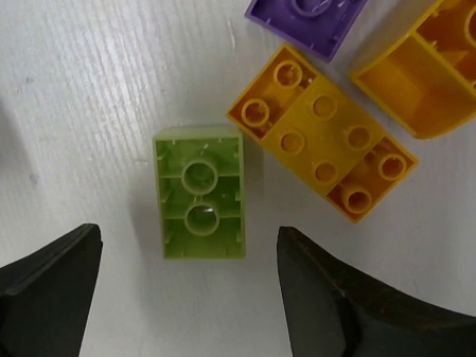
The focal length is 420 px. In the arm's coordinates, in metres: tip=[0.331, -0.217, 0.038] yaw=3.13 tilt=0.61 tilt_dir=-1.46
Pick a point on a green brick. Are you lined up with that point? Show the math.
Green brick: at (199, 159)
Spot straight below the gripper: (189, 229)
Offset right in the image ≈ 0.005 m
Offset up in the image ≈ 0.027 m
Image right, in the arm's axes = (cos(yaw), sin(yaw)) = (cos(3.13), sin(3.13)) = (-1.000, 0.012)
Image up, in the arm's axes = (-sin(yaw), cos(yaw)) = (-0.012, -1.000)
Move = offset right × image right + offset up × image up = 0.005 × (-1.000, 0.012) + 0.027 × (-0.012, -1.000) = (-0.005, -0.027) m
Target = tip + move = (0.331, -0.217) + (-0.005, -0.027) = (0.326, -0.244) m
Distance to move = √((-0.005)² + (-0.027)²) = 0.027 m
Lined up (within 0.02 m)? 0.027 ≥ 0.02, so no
